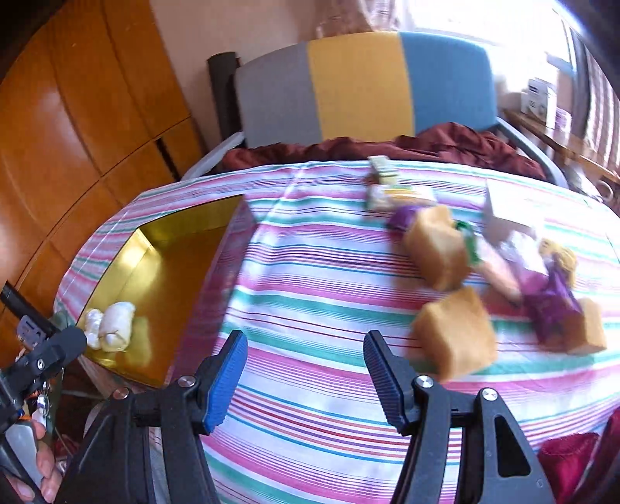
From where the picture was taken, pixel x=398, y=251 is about 0.258 meters away.
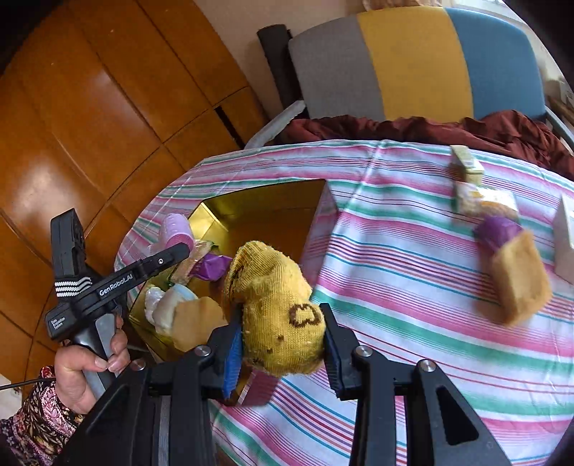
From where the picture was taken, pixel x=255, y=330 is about 0.088 meters away.
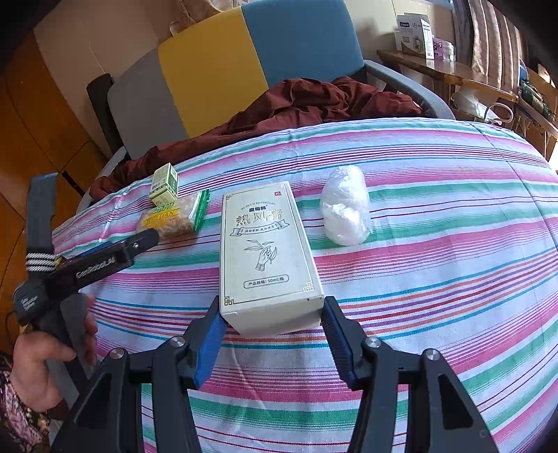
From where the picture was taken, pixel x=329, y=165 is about 0.224 meters away.
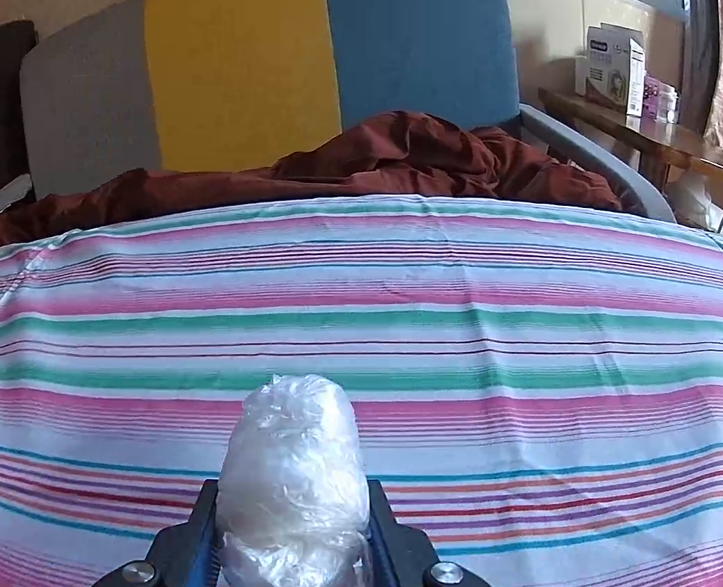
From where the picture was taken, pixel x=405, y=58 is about 0.752 meters away.
